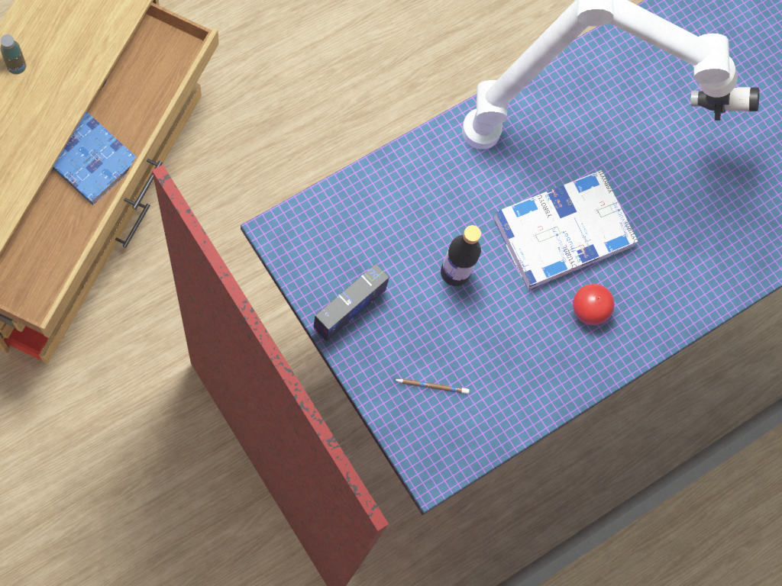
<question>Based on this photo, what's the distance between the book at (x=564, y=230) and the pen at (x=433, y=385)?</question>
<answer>0.41 m</answer>
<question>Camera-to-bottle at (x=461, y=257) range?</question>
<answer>2.57 m</answer>
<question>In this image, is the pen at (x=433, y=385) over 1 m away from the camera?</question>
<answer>yep</answer>
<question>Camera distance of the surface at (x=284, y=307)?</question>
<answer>3.55 m</answer>
